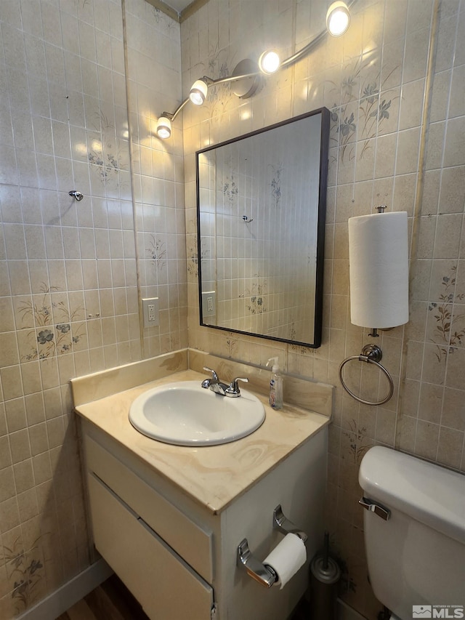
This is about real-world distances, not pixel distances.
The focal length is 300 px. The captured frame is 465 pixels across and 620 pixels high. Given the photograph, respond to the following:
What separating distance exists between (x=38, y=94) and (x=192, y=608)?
1.63 meters

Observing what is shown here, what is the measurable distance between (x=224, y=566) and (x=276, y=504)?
0.72 feet

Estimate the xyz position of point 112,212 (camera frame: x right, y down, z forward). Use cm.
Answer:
(-48, -39, 122)

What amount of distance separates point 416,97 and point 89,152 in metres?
1.08

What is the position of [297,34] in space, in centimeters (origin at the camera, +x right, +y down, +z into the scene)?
(22, -92, 101)

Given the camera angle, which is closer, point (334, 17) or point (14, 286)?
point (334, 17)

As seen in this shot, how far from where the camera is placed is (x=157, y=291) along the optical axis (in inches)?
55.6

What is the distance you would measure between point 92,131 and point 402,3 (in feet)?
3.43

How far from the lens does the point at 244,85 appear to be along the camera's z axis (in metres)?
1.14

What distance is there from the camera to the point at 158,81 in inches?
52.4

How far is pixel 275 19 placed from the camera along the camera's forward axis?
1057 mm

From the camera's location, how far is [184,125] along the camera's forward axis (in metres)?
1.44

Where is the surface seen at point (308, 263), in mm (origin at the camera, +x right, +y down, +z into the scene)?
(265, -162, 1061)

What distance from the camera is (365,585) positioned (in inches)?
42.3

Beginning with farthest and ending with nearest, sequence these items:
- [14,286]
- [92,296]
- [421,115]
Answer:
1. [92,296]
2. [14,286]
3. [421,115]

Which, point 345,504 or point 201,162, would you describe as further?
point 201,162

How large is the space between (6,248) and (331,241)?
3.47 feet

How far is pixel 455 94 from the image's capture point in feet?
2.48

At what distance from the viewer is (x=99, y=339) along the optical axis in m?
1.24

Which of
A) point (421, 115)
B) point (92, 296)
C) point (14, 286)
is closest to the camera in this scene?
point (421, 115)

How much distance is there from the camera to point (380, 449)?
945 mm

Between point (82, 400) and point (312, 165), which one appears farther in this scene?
point (82, 400)

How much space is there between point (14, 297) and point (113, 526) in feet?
2.89
